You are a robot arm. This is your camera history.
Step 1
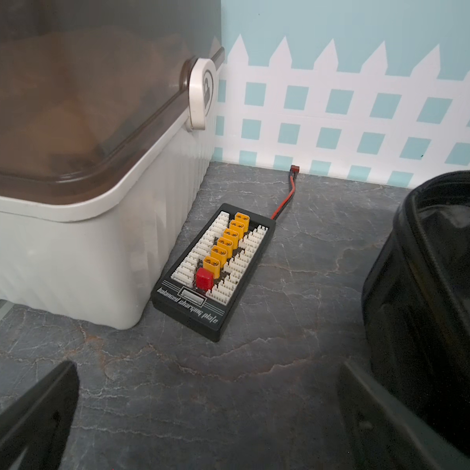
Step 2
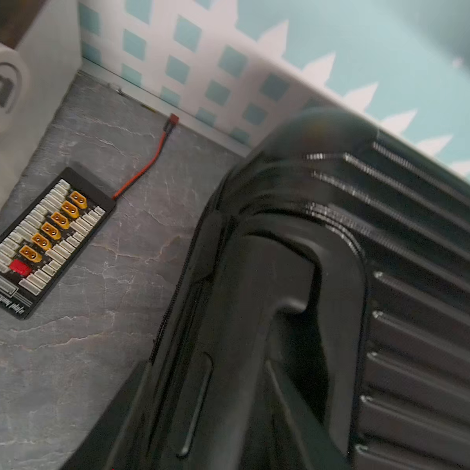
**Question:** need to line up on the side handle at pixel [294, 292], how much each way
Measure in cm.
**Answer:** 4.5 cm right, 0.2 cm up

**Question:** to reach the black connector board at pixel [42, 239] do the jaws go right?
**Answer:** no

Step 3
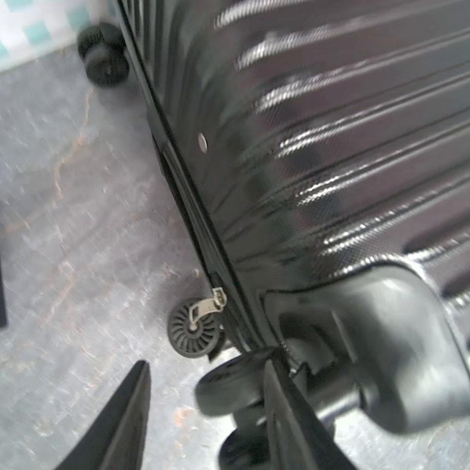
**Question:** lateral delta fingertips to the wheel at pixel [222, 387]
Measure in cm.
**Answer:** 0.8 cm right

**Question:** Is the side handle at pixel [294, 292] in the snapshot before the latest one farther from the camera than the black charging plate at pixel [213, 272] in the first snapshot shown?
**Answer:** no

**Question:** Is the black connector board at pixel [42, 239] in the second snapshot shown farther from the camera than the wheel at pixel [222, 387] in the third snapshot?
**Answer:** yes

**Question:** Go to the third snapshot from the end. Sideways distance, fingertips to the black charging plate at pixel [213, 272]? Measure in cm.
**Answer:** 0.8 cm right

